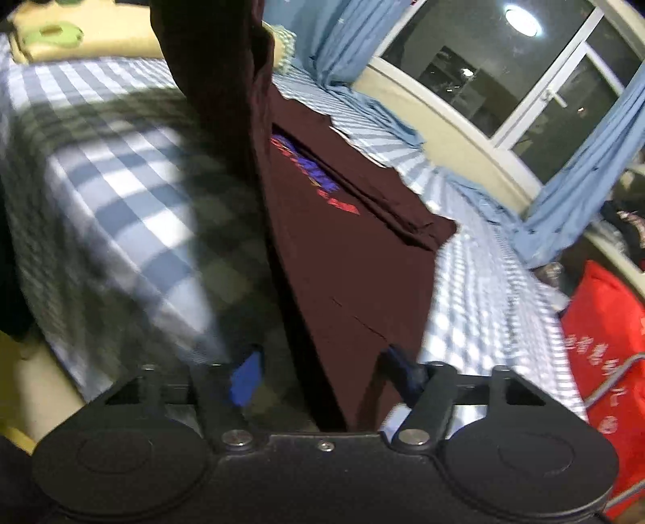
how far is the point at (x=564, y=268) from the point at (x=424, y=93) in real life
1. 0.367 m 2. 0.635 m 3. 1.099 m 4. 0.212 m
3
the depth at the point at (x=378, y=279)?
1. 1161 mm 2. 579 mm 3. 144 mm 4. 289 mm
4
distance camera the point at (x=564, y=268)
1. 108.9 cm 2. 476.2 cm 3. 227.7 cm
1
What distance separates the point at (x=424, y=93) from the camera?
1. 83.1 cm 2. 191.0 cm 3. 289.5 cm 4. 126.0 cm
4
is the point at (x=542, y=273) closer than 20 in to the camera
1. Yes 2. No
2
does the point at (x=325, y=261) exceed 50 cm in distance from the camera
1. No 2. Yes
1
